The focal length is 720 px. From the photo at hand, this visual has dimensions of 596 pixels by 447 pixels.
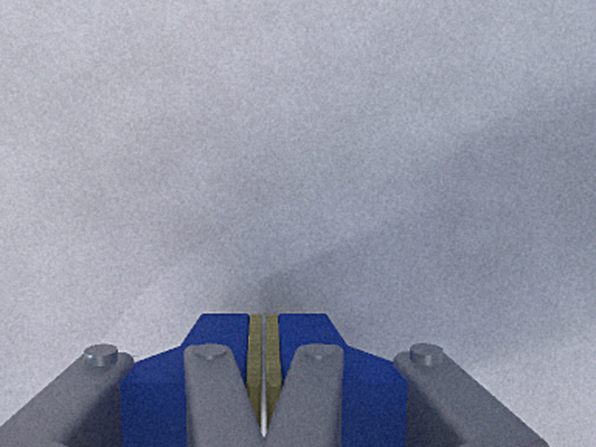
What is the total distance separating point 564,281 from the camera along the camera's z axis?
0.132 m

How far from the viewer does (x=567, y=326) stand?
13.4 cm

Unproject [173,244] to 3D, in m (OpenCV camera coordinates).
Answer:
(-0.022, 0.004, 0.126)

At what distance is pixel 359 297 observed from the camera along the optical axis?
0.430 feet

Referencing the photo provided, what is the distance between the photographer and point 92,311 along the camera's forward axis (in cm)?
12.8

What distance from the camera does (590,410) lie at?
0.138m

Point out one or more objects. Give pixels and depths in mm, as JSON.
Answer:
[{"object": "plate", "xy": [312, 152], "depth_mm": 123}]

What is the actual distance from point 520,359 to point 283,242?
1.94 inches

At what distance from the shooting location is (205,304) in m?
0.130

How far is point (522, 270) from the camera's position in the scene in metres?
0.131

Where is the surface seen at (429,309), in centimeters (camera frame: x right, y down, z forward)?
(2.4, 1.6, 13.2)

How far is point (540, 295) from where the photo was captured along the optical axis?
13.3 centimetres

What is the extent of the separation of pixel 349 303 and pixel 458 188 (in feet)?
0.093
